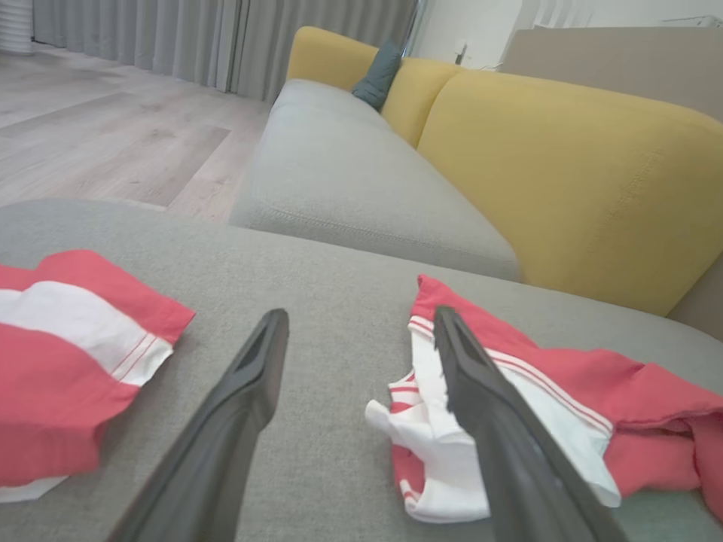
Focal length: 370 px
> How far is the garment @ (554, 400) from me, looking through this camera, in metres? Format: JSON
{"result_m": 0.26}
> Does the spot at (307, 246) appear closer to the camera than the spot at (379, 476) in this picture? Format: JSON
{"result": false}
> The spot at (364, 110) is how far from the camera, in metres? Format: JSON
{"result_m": 1.93}
